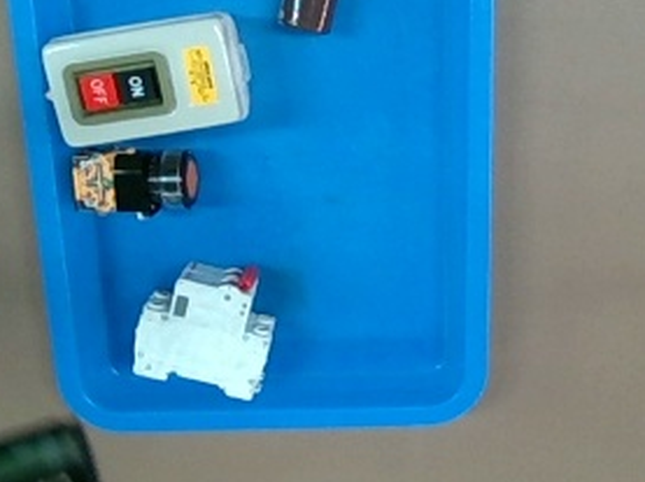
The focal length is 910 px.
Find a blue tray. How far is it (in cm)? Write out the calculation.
Location: (348, 187)
Opposite edges: (25, 145), (489, 137)
Apparent size = sqrt((489 - 25)**2 + (145 - 137)**2) = 464 px
True size ~ 26.2 cm
Distance from the camera = focal length * true size / apparent size = 910 * 26.2 / 464 = 51.4 cm
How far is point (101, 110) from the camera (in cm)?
47.8
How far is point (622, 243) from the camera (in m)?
0.562
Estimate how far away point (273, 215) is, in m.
0.553
